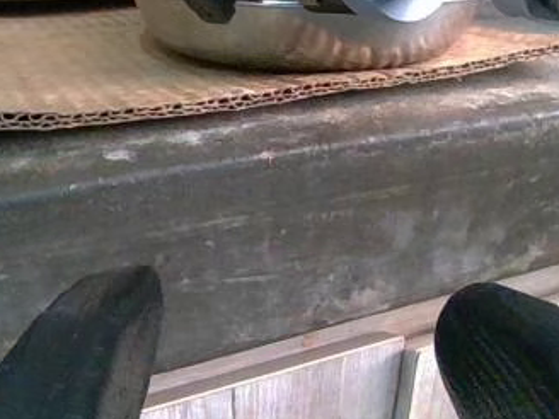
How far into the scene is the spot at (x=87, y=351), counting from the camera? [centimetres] Looks like 7.2 cm.
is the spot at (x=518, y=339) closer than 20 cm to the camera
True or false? true
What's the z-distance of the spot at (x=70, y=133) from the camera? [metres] The spot at (x=70, y=133) sits about 0.226 m away.
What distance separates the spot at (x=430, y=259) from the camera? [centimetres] Depth: 27.8 cm.
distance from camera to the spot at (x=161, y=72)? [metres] I'd say 0.283 m.
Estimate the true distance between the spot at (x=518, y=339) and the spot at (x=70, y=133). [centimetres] Estimated: 17.8 cm.
